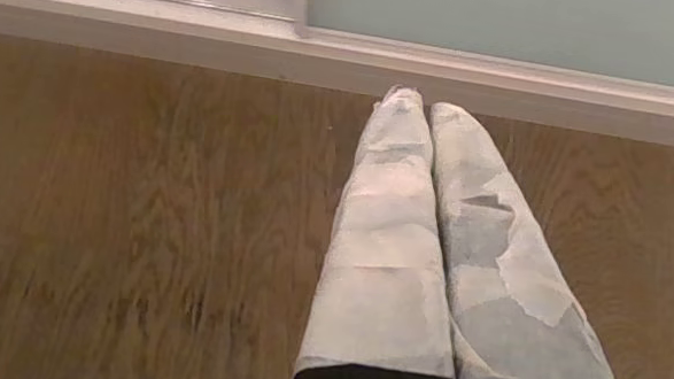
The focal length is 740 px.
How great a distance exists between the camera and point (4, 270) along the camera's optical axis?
2.439ft

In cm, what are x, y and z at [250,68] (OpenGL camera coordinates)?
(-9.6, 13.6, -83.3)

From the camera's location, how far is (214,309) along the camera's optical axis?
73.8cm

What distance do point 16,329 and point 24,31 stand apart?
0.338m

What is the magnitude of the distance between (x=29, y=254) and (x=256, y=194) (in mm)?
234

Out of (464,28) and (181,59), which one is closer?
(464,28)

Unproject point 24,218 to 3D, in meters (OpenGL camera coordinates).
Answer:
(-0.318, -0.030, -0.766)

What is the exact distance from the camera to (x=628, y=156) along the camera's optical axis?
2.716ft

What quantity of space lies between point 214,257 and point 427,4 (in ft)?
1.080

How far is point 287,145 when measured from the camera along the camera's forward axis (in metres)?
0.812

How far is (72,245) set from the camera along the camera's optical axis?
75.7 cm

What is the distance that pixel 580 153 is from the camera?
0.826 m

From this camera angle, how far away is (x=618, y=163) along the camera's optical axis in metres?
0.823

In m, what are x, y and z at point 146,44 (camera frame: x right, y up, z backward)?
(-0.212, 0.162, -0.828)

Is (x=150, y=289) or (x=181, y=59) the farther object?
(x=181, y=59)

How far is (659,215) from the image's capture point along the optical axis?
0.803 meters

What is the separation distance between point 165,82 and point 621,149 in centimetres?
52.0

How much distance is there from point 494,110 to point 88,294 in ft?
1.539

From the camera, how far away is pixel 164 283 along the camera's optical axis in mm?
746

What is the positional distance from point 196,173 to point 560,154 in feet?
1.316
